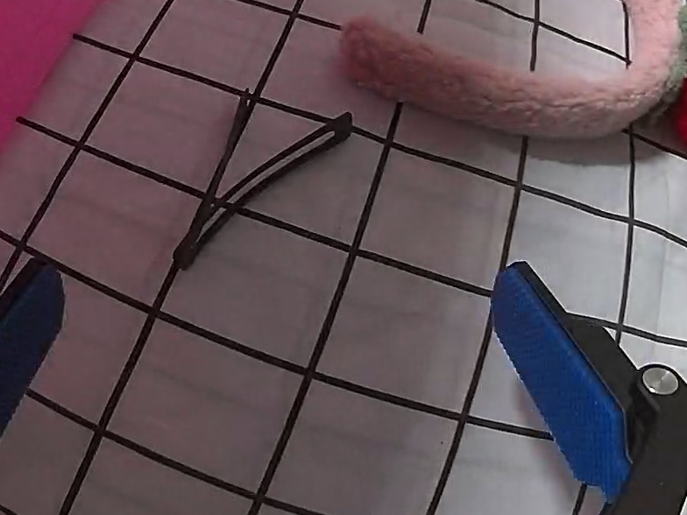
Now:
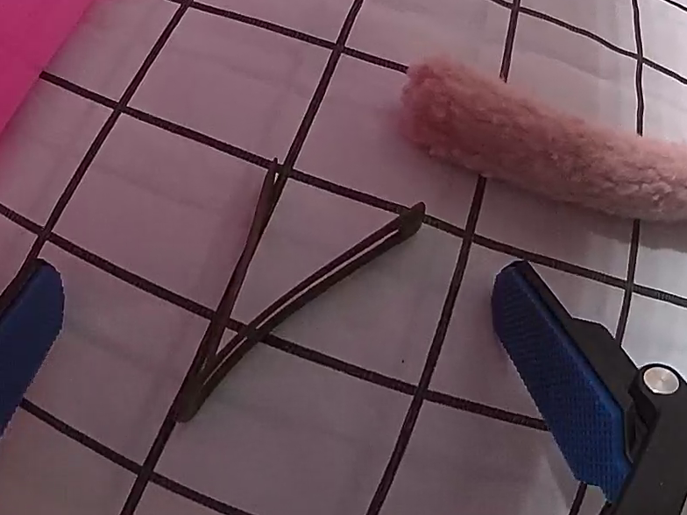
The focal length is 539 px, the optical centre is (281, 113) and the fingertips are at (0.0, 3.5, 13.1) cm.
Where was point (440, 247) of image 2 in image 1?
[366, 149]
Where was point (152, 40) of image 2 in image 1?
[156, 10]
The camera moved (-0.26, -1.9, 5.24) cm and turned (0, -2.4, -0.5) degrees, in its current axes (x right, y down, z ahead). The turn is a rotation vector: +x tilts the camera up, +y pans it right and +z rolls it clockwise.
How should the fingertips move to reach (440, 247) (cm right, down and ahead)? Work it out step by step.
Same point in image 1: (366, 149)
Lens distortion: small
With the camera's turn undone = (366, 149) rotated by (0, 2.4, 0.5) degrees = (389, 150)
Shift in y = 150 − 247 = -97 px
Pixels from centre = 150 − 113 = 37 px
Depth = (focal length × move down − pixels from centre × move ahead) ÷ shift = (539 × (-1.9) − 37 × 5.24) ÷ (-97) = (-1024.1 − 193.88) ÷ (-97) = -1217.98 ÷ (-97) = 12.6 cm
Right of the camera ≈ 3.9 cm
Down from the camera ≈ 3.3 cm
From the fingertips = (right, down, depth) − fingertips = (3.9, 3.3, 12.6) − (0.0, 3.5, 13.1) = (3.9, -0.2, -0.5) cm
Between the fingers? maybe
